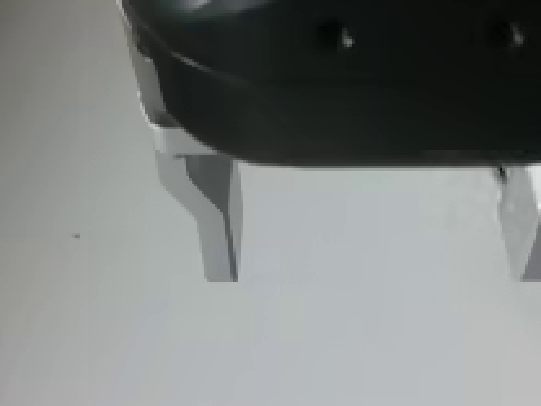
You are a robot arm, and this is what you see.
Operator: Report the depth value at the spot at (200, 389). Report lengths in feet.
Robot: 3.7
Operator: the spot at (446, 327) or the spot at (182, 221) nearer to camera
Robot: spot at (446, 327)
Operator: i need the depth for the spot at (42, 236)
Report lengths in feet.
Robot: 4.7
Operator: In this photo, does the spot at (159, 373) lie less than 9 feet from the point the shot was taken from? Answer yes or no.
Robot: yes
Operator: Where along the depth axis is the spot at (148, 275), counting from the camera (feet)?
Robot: 4.3
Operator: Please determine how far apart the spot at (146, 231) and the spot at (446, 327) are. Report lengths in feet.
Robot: 1.8
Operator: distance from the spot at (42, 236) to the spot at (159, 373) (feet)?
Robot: 1.3
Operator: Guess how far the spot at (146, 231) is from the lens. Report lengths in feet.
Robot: 4.5
